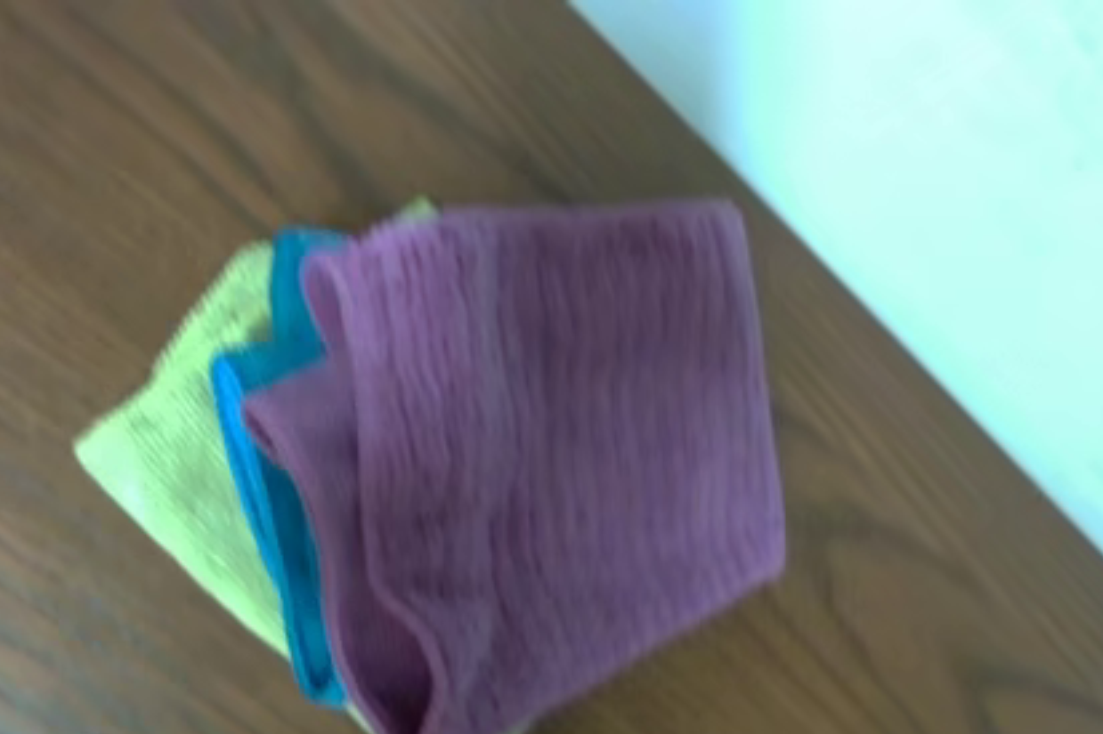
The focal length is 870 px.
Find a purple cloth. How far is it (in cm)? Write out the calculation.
Position in the image: (519, 439)
Edge pixels: (455, 213), (621, 666)
Apparent size = sqrt((621 - 455)**2 + (666 - 213)**2) = 482 px
True size ~ 12.9 cm
Distance = focal length * true size / apparent size = 870 * 12.9 / 482 = 23.3 cm
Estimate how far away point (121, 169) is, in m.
0.266
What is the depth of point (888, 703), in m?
0.372
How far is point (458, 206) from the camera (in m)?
0.311
